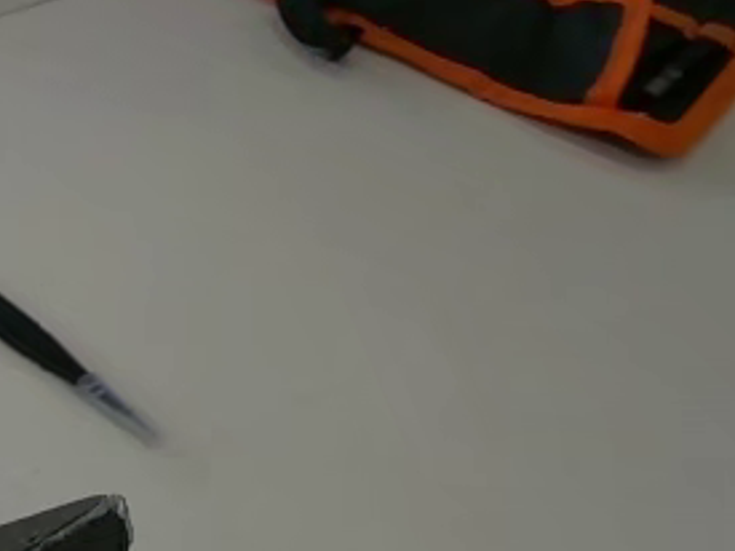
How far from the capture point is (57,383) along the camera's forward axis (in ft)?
0.799

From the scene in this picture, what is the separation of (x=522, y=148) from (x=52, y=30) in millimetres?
161

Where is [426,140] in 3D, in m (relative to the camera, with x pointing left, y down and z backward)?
(-0.019, -0.043, -0.349)

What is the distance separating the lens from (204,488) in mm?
226

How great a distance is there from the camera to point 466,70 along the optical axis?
37.5 centimetres

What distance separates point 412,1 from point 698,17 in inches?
4.43

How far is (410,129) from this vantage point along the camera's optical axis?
1.153ft

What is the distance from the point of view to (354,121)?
350 mm

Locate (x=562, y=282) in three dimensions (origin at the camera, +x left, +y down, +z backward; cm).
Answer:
(-5.5, 0.2, -29.7)

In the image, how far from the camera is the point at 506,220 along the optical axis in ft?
1.044

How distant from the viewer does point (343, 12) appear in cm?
39.0

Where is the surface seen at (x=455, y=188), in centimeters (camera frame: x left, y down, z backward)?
(-2.7, -2.6, -32.8)

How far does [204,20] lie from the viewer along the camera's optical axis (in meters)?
0.386

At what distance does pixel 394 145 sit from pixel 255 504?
15.2cm

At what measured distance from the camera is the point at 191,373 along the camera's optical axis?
252 mm
